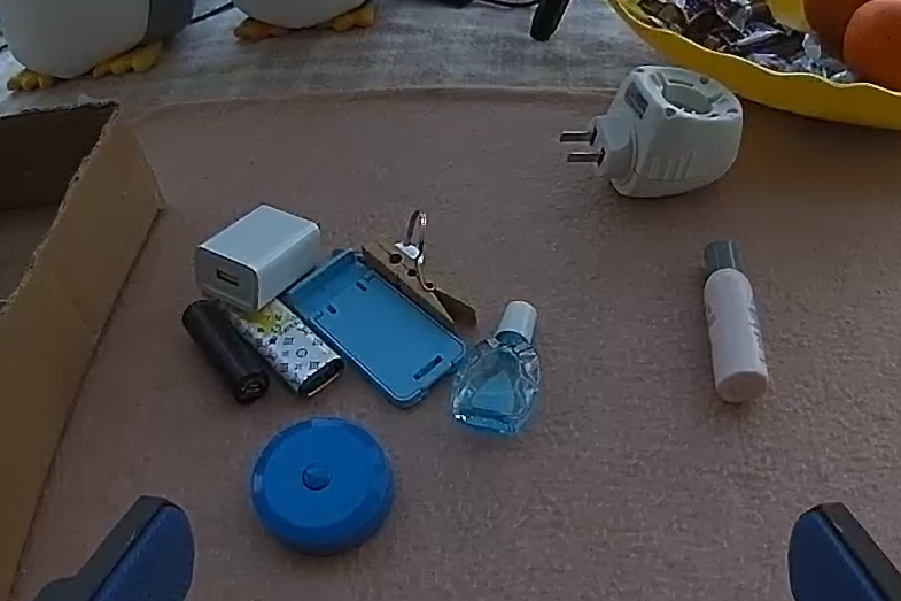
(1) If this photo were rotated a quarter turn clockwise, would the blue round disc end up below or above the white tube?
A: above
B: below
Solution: A
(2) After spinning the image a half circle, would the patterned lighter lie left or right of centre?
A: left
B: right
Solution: B
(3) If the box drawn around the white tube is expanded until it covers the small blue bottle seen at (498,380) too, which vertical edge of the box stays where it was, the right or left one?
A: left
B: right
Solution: B
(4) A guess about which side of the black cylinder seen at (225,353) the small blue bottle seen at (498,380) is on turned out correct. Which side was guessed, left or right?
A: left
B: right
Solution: B
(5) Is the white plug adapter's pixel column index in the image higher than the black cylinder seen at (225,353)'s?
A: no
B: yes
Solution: B
